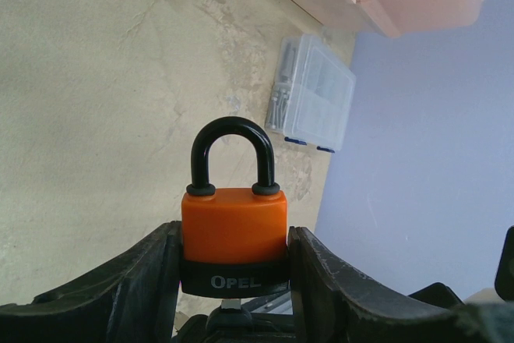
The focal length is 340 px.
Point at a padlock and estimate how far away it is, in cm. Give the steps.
Position in the image: (234, 258)
Endpoints: (234, 117), (234, 297)
Span in pixels = 297 - 117 = 180 px
True span: about 6.7 cm
Distance from the camera = focal length * true span / span in pixels = 340 * 6.7 / 180 = 12.7 cm
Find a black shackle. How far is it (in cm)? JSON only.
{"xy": [231, 124], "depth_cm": 12.2}
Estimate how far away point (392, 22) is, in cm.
43.3
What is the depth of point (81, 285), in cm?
7.9
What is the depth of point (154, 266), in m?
0.099
